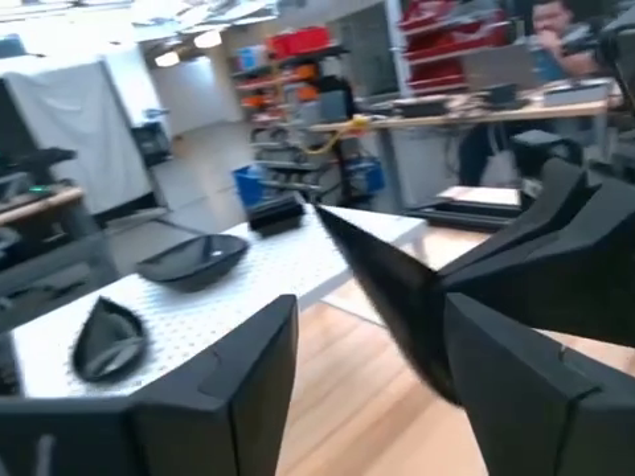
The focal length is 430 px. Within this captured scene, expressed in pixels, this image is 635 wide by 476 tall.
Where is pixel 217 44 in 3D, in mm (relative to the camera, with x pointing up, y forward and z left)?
(1876, 4189, 964)

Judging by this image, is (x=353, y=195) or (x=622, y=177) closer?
(x=622, y=177)

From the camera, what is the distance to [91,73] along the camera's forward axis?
351.3 centimetres

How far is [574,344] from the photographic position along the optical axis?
1.284 ft

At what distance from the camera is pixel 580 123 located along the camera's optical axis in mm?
1994

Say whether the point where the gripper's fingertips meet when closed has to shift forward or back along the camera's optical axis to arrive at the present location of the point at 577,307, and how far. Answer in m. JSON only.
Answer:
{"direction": "forward", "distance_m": 0.037}

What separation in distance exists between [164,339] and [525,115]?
2.012 meters

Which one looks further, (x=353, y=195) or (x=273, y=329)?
(x=353, y=195)

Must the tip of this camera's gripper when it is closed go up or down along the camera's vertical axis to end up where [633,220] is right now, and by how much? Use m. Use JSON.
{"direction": "up", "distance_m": 0.026}

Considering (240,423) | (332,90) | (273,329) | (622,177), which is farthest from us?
(332,90)

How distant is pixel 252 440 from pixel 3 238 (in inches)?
139.73

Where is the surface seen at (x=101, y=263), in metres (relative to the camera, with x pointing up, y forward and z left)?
(-0.164, 2.747, 1.363)

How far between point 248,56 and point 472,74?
1.871 m

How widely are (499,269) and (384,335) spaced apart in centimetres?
35.0

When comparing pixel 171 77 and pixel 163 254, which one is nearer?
pixel 163 254

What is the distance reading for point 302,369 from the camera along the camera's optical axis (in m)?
0.466

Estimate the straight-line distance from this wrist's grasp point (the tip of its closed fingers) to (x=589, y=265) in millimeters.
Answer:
84

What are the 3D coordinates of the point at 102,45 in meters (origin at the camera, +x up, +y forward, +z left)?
(1.683, 3.810, 1.877)

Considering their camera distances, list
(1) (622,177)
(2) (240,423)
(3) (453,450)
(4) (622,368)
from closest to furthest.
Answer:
(2) (240,423) → (1) (622,177) → (3) (453,450) → (4) (622,368)

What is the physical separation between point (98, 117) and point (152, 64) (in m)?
0.869

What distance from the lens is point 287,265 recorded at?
378 mm

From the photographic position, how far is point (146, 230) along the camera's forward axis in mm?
3871

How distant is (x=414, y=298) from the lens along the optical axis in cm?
15.4

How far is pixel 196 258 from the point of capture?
37.7cm

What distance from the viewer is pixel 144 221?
13.638 ft

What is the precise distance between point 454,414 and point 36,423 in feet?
1.220

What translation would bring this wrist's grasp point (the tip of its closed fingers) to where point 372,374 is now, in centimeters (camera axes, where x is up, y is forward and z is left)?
(-11.7, 31.8, -4.1)
